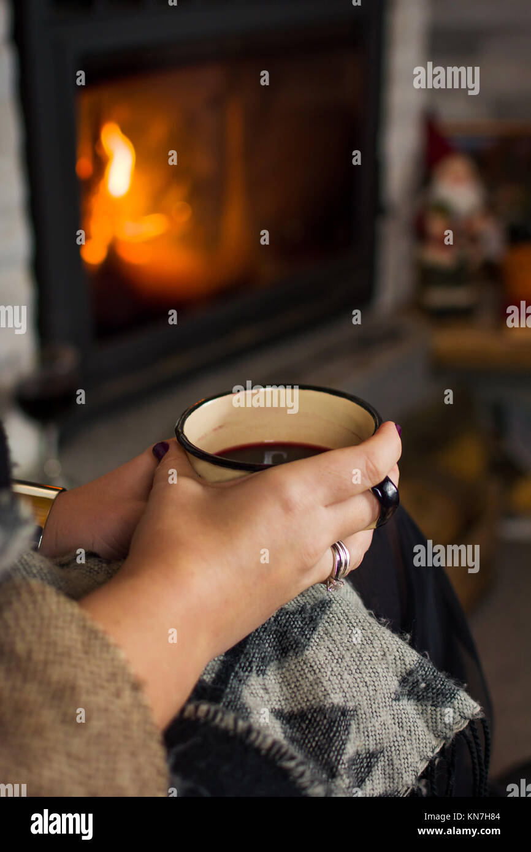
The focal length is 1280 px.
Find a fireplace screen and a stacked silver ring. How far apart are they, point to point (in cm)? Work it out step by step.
Fireplace screen: pixel (214, 179), depth ≈ 176.8 cm
Stacked silver ring: pixel (338, 566), depth ≈ 58.4 cm
Offset across the image ≈ 41.7 cm
Depth offset = 176.8 - 58.4 = 118.4 cm
Distance = √(offset across the image² + depth offset²) = √(41.7² + 118.4²) = 125.5 cm
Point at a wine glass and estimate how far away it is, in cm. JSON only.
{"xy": [49, 399], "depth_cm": 135.8}
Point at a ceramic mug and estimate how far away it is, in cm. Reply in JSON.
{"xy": [276, 427], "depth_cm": 62.7}
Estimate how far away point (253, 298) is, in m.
1.845
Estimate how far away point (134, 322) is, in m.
1.641
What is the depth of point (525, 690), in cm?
158.1
